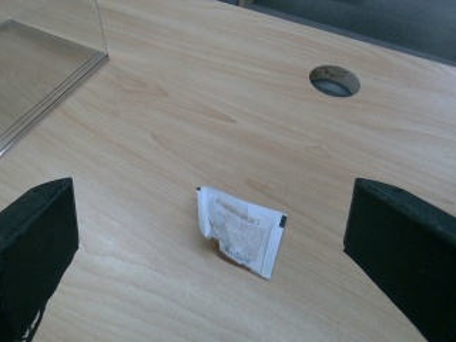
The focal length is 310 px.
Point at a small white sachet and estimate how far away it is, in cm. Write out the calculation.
Position in the image: (244, 230)
Edge pixels: (198, 219), (278, 246)
Apparent size = sqrt((278 - 198)**2 + (246 - 219)**2) = 84 px
Actual size ~ 5.9 cm
Depth = focal length * actual size / apparent size = 310 * 5.9 / 84 = 21.8 cm
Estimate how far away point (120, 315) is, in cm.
18.7
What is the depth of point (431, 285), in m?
0.066
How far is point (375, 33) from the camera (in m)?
1.429
